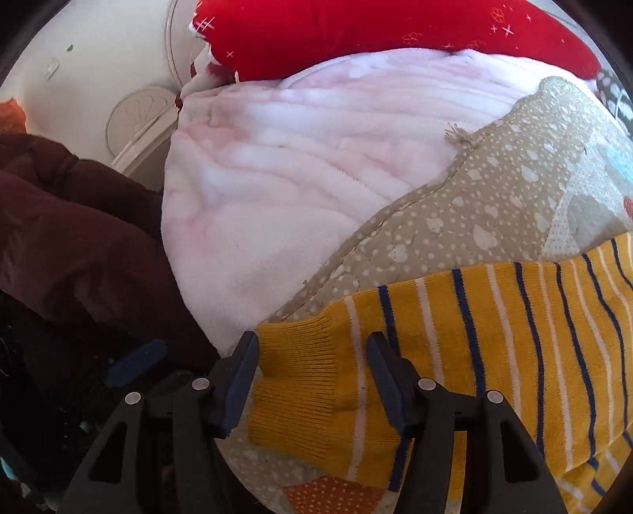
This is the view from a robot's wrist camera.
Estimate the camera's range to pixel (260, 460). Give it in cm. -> 13.5 centimetres
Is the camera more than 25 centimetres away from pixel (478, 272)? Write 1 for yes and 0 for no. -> 0
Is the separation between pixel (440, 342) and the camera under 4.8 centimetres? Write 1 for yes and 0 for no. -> 0
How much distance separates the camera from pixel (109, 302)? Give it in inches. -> 5.3 inches
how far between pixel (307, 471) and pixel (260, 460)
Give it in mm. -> 58 millimetres
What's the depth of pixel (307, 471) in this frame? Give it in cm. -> 9.9 centimetres
